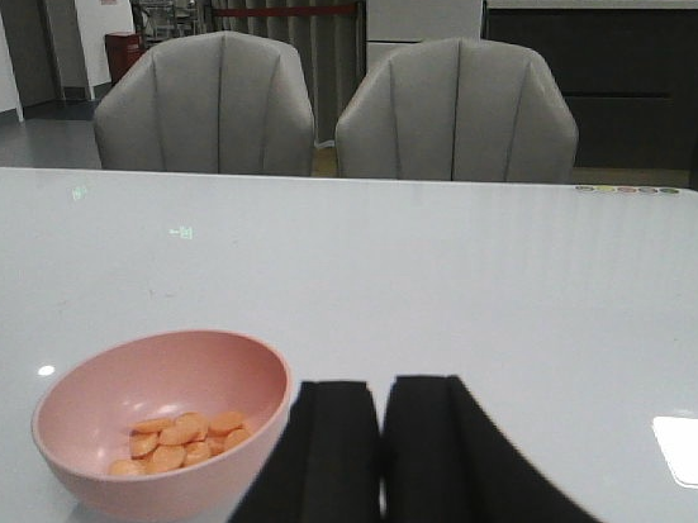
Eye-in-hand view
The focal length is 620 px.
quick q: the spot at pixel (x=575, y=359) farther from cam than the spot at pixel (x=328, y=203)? no
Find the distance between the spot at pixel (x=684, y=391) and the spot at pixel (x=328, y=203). ~486 mm
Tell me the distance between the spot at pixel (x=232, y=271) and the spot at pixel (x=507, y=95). Straight line: 795 mm.
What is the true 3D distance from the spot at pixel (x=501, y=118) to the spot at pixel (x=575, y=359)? I get 831 mm.
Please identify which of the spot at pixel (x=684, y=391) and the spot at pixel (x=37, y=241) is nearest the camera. The spot at pixel (x=684, y=391) is closer to the camera.
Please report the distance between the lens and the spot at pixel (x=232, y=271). Approximately 626 mm.
